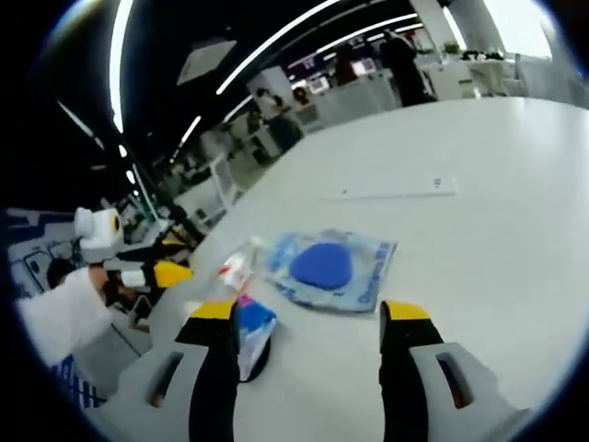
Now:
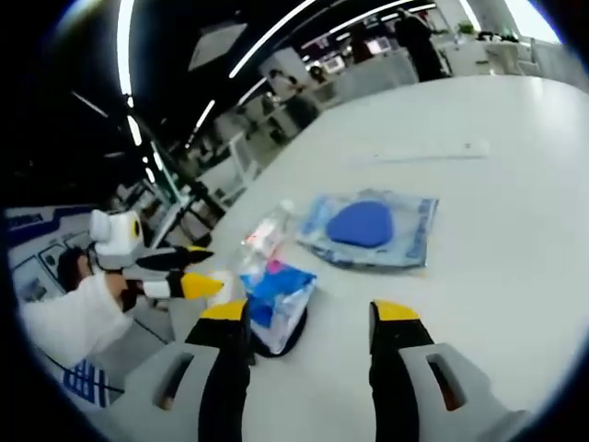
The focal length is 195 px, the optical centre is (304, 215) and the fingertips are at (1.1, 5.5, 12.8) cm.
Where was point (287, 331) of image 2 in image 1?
[251, 362]
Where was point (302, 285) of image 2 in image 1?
[264, 323]
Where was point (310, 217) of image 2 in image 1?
[276, 255]
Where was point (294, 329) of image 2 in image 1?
[257, 361]
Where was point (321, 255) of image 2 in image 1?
[284, 293]
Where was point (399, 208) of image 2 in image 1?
[358, 251]
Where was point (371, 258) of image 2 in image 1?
[327, 300]
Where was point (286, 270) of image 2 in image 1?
[252, 305]
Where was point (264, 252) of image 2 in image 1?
[234, 286]
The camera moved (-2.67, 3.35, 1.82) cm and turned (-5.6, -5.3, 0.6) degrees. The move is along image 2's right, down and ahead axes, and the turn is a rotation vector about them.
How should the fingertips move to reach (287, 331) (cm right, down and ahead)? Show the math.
Match in image 1: (251, 362)
Lens distortion: too large to triangulate
Depth by eye ~ 17.6 cm
Right of the camera ~ -1.7 cm
Down from the camera ~ 12.1 cm
Offset = (right, down, depth) - fingertips = (-1.7, 12.1, 17.6) - (1.1, 5.5, 12.8) = (-2.8, 6.6, 4.8) cm
Would closing now pinch that exact spot? no
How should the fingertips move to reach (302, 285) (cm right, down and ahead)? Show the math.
Match in image 1: (264, 323)
Lens distortion: too large to triangulate
Depth by eye ~ 21.6 cm
Right of the camera ~ -0.2 cm
Down from the camera ~ 8.2 cm
Offset = (right, down, depth) - fingertips = (-0.2, 8.2, 21.6) - (1.1, 5.5, 12.8) = (-1.3, 2.7, 8.8) cm
Would closing now pinch that exact spot? no
